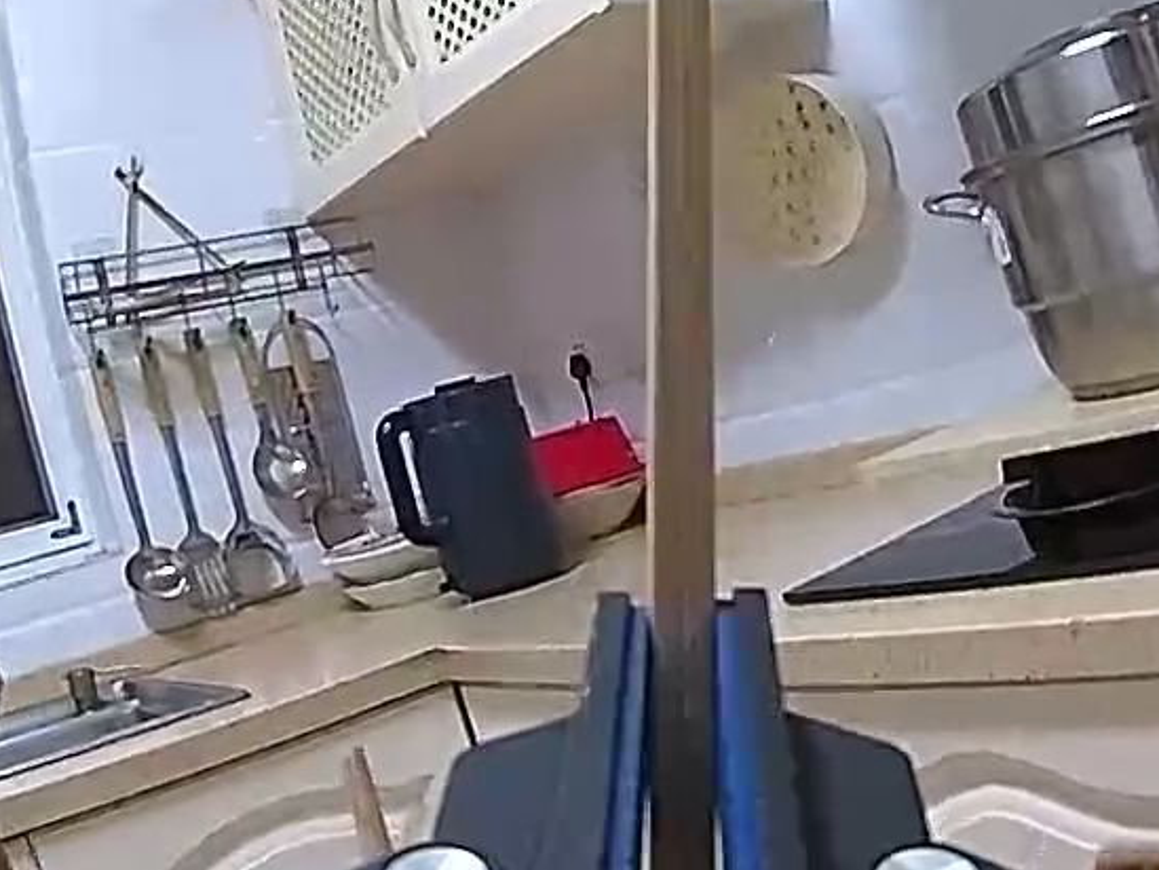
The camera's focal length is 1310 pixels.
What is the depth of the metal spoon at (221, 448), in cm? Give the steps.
Actual span: about 36.2 cm
Edges: (184, 337), (270, 595)
Apparent span = sqrt((270 - 184)^2 + (595 - 337)^2) = 272 px
Distance = focal length * actual span / apparent span = 1310 * 36.2 / 272 = 174.3 cm
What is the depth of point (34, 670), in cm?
142.7
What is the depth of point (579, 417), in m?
1.904
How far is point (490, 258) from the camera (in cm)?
195.7
